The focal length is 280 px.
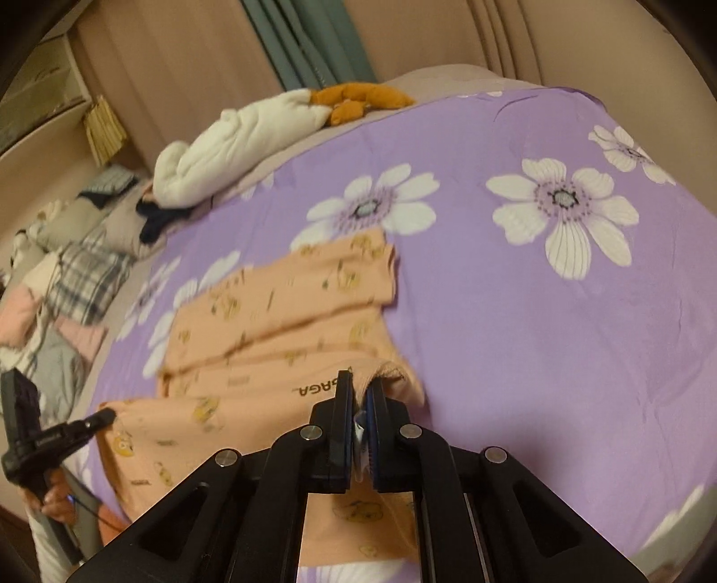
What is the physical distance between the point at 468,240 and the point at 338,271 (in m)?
0.153

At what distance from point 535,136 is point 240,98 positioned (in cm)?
137.0

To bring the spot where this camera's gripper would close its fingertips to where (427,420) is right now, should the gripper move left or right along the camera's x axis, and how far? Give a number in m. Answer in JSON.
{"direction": "right", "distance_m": 0.049}

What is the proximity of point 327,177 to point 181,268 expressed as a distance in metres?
0.399

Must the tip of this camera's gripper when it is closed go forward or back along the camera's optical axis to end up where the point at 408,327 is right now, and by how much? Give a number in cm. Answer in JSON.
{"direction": "forward", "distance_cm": 11.3}

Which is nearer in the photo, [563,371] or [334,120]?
[563,371]

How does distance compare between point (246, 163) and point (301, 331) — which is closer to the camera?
point (301, 331)

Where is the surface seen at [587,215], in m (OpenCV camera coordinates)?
(0.282, -0.115, 0.237)

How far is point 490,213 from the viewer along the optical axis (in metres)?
0.300

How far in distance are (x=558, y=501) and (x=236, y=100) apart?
164.5 centimetres

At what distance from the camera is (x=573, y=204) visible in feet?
0.838

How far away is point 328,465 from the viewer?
68 millimetres

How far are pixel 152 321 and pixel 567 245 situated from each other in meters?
0.694

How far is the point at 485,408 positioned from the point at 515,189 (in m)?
0.301

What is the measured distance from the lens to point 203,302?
0.390 metres

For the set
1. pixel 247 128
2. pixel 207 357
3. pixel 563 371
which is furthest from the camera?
pixel 247 128

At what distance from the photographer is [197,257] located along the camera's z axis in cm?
55.2

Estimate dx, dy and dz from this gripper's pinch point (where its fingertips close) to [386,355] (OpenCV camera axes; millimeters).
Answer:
(23, 2, 95)

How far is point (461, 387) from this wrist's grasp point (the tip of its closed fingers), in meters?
0.100

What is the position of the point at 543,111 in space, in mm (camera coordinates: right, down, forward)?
(401, -425, 379)

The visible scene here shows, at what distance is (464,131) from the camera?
43.3 centimetres

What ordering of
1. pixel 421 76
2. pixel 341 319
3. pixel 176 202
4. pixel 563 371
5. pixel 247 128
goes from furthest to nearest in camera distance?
pixel 421 76, pixel 176 202, pixel 247 128, pixel 341 319, pixel 563 371

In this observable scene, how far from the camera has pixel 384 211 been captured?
14.90 inches

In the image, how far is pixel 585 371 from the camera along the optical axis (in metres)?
0.154

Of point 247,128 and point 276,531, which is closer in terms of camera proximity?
point 276,531

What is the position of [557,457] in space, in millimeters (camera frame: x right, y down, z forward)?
(134, 100, 129)

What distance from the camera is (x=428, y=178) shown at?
1.311 feet
